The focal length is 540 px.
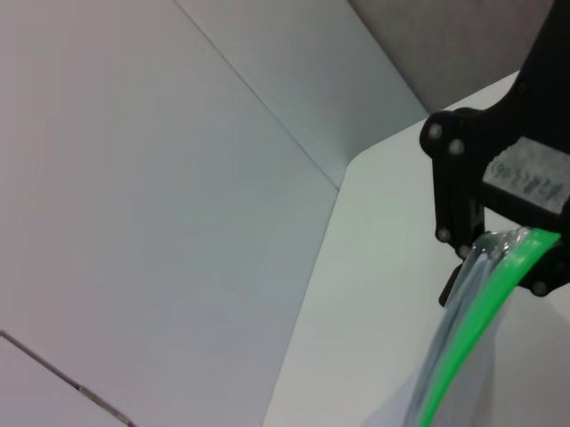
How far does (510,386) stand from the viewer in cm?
34.5

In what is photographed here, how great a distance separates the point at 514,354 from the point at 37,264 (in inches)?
13.00

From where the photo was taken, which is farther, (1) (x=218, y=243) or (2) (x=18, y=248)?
(1) (x=218, y=243)

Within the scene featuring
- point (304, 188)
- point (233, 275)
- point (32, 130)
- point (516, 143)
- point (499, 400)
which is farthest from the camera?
point (304, 188)

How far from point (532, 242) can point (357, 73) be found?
0.745m

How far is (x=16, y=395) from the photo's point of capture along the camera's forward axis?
347 mm

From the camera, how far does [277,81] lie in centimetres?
69.3

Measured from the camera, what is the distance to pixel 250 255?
544 mm

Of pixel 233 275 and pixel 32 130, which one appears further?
pixel 233 275

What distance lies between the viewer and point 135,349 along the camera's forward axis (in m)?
0.418

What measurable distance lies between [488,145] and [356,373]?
0.309 m

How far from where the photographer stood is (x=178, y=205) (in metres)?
0.499

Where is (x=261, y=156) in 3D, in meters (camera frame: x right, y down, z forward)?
(-0.020, -0.068, 0.612)

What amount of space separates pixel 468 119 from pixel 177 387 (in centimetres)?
33.5

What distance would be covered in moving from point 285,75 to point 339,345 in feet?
1.244

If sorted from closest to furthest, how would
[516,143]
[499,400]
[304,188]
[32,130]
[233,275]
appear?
[516,143]
[499,400]
[32,130]
[233,275]
[304,188]

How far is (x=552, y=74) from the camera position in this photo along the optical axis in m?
0.160

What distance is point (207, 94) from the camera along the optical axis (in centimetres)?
58.2

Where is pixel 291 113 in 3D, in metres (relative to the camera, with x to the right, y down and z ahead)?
(0.016, -0.131, 0.692)

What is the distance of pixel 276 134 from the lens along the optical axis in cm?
64.8

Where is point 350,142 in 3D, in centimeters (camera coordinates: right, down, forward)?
(10.2, -10.5, 77.8)

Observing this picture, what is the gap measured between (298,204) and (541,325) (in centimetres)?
32.2

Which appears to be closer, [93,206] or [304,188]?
[93,206]
